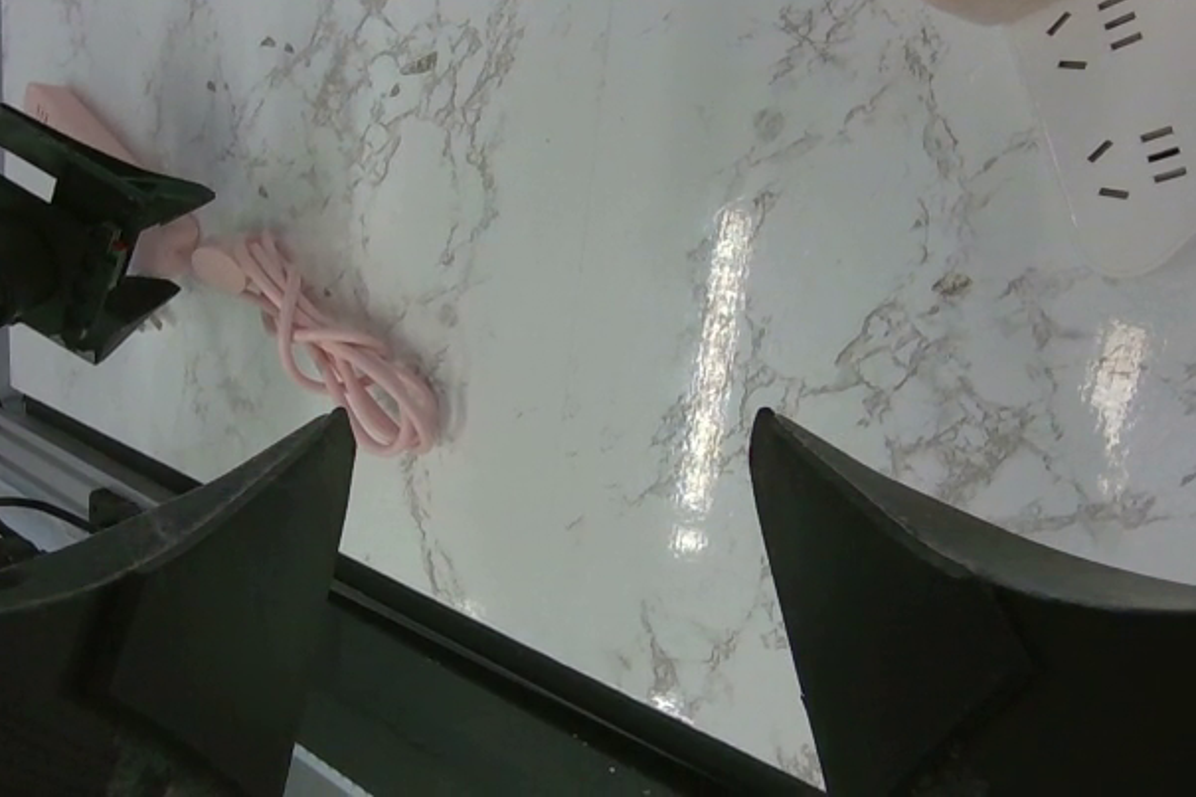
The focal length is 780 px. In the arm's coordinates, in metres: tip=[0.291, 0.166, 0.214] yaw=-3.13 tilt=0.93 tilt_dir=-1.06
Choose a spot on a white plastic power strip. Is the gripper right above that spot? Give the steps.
White plastic power strip: pixel (1106, 56)
Spot straight below the gripper: (815, 340)
Gap right in the image ≈ 0.093 m
Gap up in the image ≈ 0.094 m
Image right, in the arm's axes = (cos(yaw), sin(yaw)) = (cos(-3.13), sin(-3.13)) = (-1.000, -0.012)
Image up, in the arm's axes = (-sin(yaw), cos(yaw)) = (0.012, -1.000)
Move = gap right × image right + gap up × image up = 0.093 × (-1.000, -0.012) + 0.094 × (0.012, -1.000) = (-0.092, -0.095) m
New position = tip + move = (0.291, 0.166) + (-0.092, -0.095) = (0.199, 0.071) m
Length of the move = √((-0.092)² + (-0.095)²) = 0.132 m
Lined up (within 0.02 m)? 0.132 ≥ 0.02, so no
